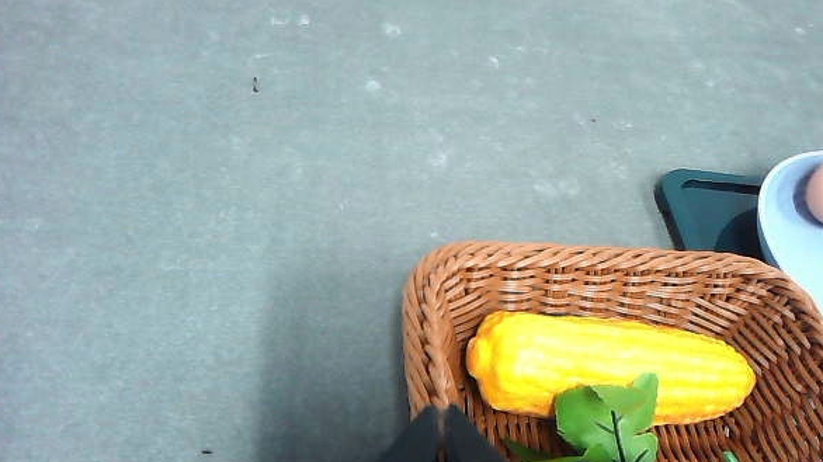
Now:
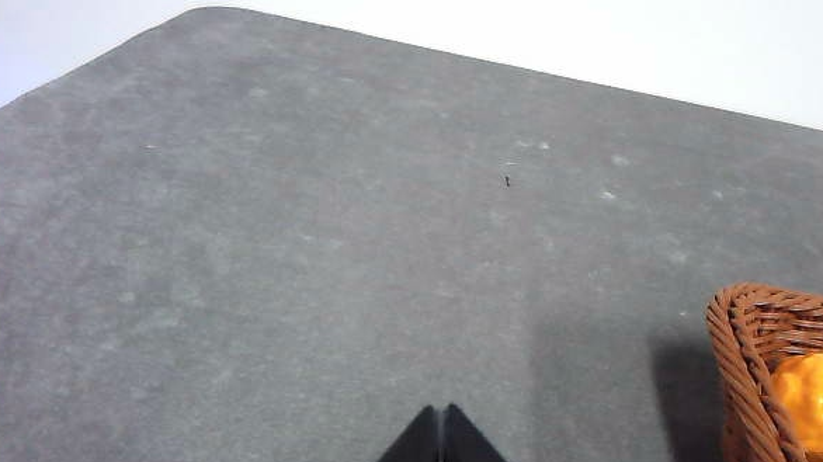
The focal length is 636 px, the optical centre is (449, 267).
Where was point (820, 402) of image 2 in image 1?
[503, 371]
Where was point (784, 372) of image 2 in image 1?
[480, 338]
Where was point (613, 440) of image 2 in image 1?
[341, 409]
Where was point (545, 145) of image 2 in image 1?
[305, 19]
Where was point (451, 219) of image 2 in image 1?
[181, 157]
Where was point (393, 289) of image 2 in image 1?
[107, 274]
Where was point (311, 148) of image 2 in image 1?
[1, 78]
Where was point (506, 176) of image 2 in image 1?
[254, 76]
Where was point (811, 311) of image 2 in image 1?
[516, 263]
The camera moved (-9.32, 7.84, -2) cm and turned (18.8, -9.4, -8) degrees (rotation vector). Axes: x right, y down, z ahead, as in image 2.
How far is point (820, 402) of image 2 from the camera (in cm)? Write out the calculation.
In image 1: (503, 371)
Lens distortion: small
Corrected for the turn = (503, 371) rotated by (-18.8, 9.4, 8) degrees = (591, 629)
Parallax in x = 591 - 820 = -229 px
Pixels from centre = 591 - 449 = 142 px
Depth = (focal length * move right - pixels from centre * move ahead) / parallax = (636 * (-9.32) - 142 * (-2)) / (-229) = (-5927.52 - (-284)) / (-229) = -5643.52 / (-229) = 24.6 cm
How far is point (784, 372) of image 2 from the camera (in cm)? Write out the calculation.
In image 1: (480, 338)
Lens distortion: small
Corrected for the turn = (480, 338) rotated by (-18.8, 9.4, 8) degrees = (568, 582)
Parallax in x = 568 - 784 = -216 px
Pixels from centre = 568 - 449 = 119 px
Depth = (focal length * move right - pixels from centre * move ahead) / parallax = (636 * (-9.32) - 119 * (-2)) / (-216) = (-5927.52 - (-238)) / (-216) = -5689.52 / (-216) = 26.3 cm
